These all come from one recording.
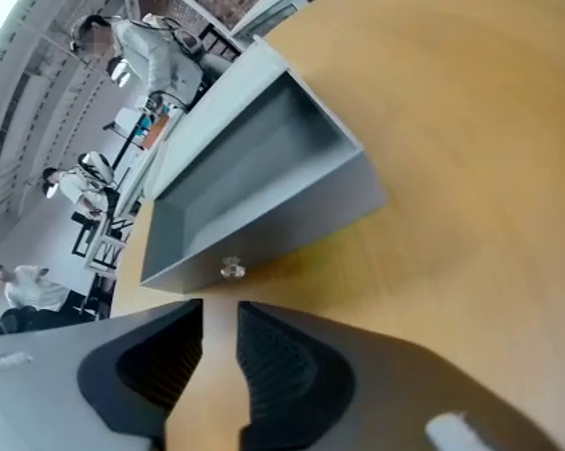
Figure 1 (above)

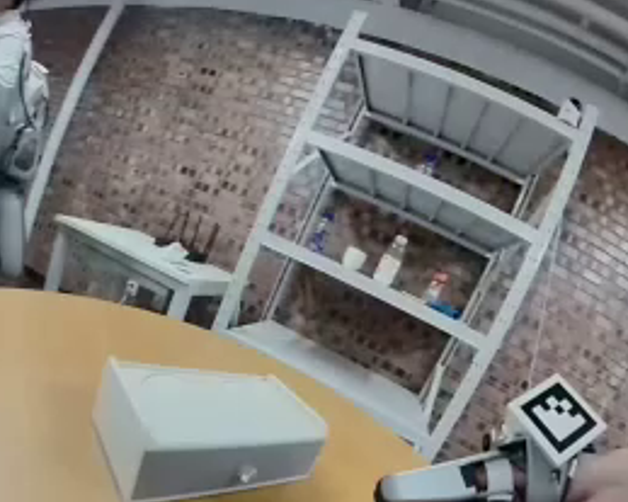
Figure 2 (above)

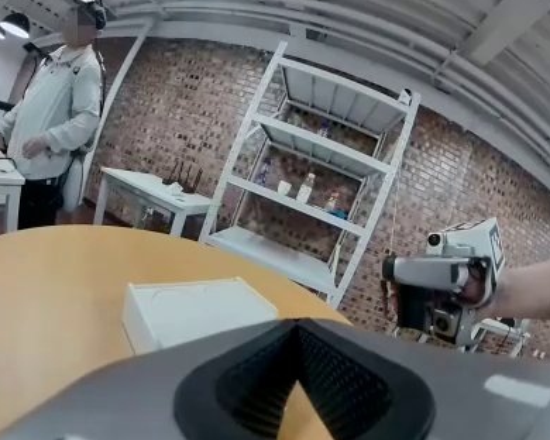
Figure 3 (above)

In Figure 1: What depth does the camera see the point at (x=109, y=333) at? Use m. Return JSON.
{"answer_m": 0.051}
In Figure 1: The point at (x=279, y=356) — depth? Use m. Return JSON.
{"answer_m": 0.073}
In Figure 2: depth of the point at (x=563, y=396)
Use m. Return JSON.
{"answer_m": 0.252}
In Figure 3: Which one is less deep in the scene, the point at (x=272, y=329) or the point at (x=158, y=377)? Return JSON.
{"answer": "point at (x=158, y=377)"}
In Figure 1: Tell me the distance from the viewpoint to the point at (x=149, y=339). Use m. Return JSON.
{"answer_m": 0.055}
